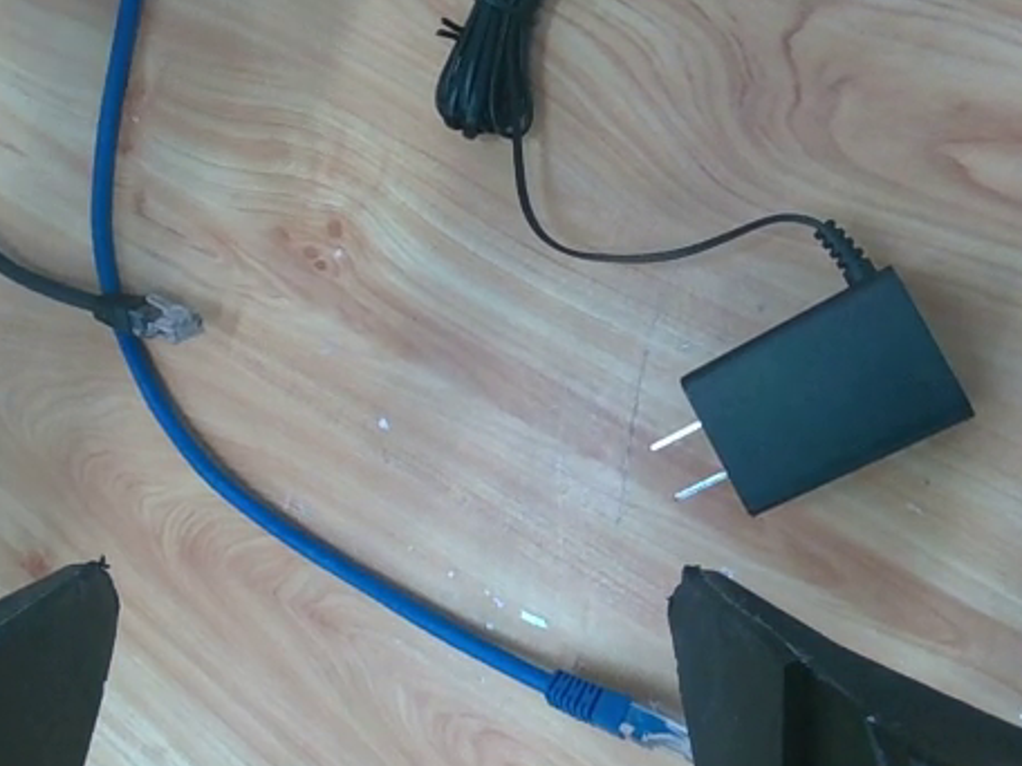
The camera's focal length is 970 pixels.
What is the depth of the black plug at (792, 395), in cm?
18.5
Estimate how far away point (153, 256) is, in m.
0.315
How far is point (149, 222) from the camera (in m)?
0.315
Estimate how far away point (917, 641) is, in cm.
21.7
